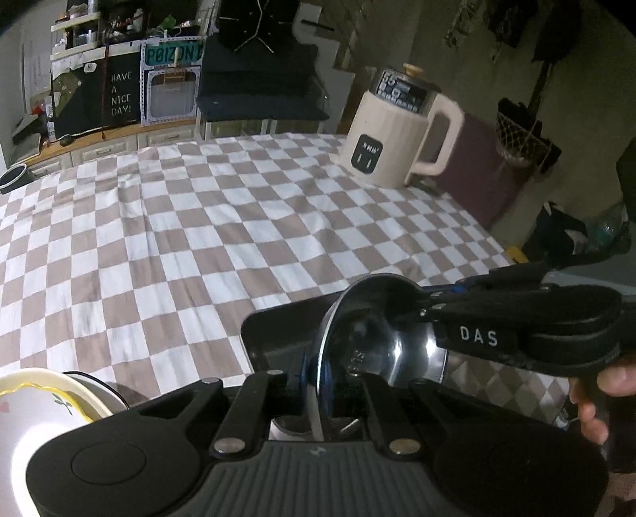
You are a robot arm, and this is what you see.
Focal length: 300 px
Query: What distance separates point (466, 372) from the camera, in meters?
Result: 0.305 m
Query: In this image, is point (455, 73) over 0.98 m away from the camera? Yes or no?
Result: Yes
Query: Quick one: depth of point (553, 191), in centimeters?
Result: 151.8 cm
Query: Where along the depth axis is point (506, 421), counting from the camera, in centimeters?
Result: 6.2 cm
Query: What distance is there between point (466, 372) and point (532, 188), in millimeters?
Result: 2133 mm
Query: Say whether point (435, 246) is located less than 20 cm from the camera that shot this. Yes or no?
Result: No
